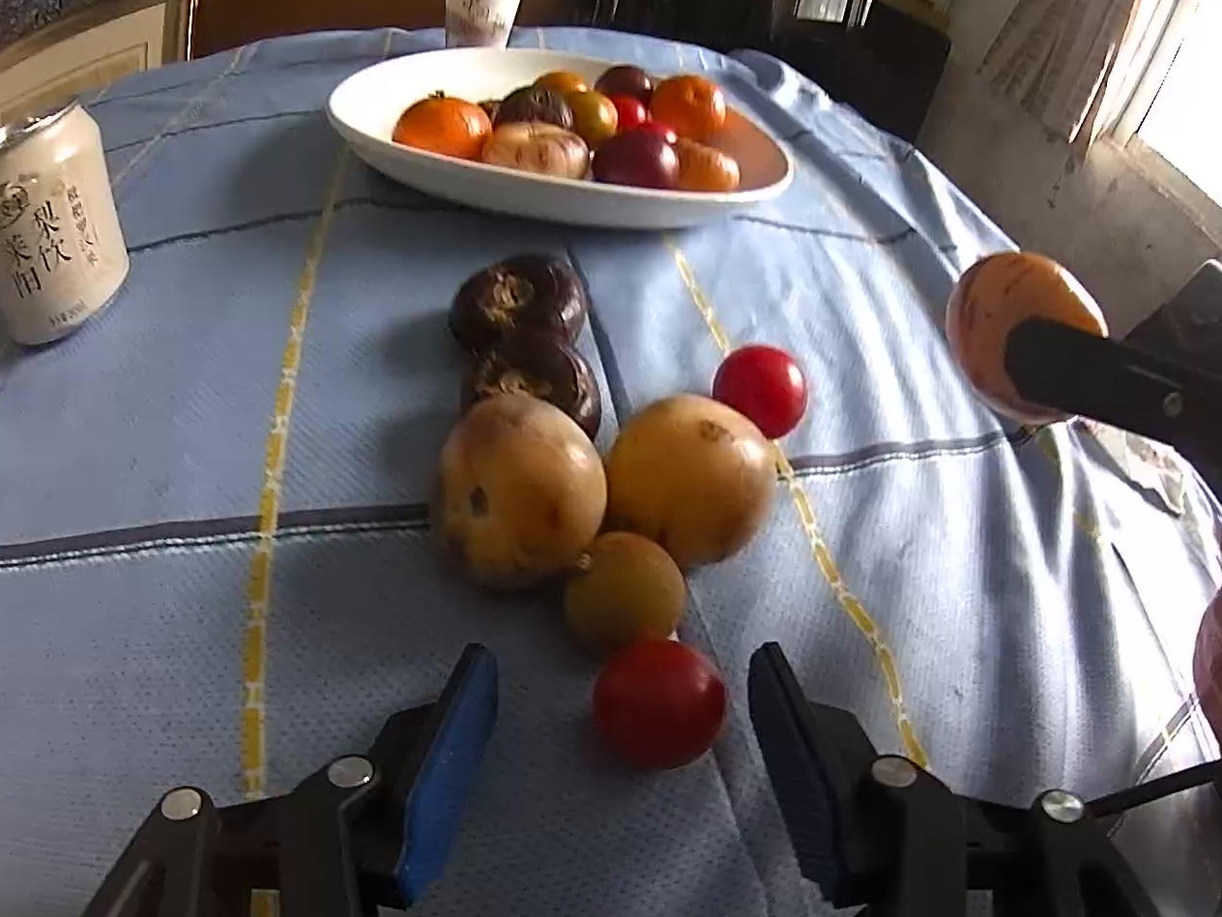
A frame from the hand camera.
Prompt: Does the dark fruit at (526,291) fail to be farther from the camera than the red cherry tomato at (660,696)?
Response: no

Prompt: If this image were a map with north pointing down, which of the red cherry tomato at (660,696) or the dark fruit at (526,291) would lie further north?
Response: the red cherry tomato

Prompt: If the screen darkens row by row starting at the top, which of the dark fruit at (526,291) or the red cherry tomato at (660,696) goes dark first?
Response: the dark fruit

